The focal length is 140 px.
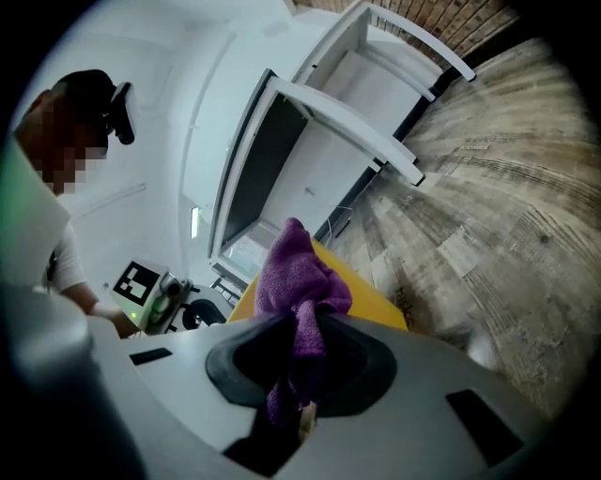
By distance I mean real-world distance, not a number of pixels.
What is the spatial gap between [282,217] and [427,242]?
4.495ft

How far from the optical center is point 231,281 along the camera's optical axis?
8.220 ft

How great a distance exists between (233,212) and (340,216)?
0.950 meters

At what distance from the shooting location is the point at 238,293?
253.0 cm

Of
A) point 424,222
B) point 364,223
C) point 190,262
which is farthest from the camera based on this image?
point 190,262

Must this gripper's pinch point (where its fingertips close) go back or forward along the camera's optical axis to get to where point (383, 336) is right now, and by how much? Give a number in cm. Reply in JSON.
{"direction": "back", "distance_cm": 5.2}

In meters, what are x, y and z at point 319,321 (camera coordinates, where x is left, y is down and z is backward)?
(-0.011, 0.057, -0.094)

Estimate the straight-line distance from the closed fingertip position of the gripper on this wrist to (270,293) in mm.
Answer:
23

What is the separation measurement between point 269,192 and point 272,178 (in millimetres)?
191

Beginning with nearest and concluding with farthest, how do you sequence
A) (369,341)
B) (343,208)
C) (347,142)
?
(369,341), (347,142), (343,208)

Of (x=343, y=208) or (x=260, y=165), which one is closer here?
(x=260, y=165)

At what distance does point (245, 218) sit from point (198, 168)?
3.654 feet

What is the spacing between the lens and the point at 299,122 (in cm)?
84.9

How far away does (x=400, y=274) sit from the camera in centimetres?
32.6

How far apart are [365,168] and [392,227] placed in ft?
2.810

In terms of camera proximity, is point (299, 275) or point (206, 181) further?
point (206, 181)

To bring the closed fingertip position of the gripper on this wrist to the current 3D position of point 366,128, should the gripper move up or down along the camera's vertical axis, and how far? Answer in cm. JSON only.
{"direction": "up", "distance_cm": 45.8}

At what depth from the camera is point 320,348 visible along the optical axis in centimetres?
8.4

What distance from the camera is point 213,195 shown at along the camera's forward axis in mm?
1580

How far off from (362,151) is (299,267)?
1.284m

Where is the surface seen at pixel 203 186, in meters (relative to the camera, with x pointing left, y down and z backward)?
(1.314, -0.728, -1.554)

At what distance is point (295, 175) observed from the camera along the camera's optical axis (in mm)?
1258

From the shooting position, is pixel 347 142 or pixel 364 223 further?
pixel 347 142

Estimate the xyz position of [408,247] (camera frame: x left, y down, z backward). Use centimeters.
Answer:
(-29.8, 1.5, -35.5)

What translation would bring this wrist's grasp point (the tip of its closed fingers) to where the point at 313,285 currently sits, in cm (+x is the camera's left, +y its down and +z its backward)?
(-1.4, -1.8, -0.4)

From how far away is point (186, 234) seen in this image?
2436 mm

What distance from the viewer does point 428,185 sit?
15.37 inches
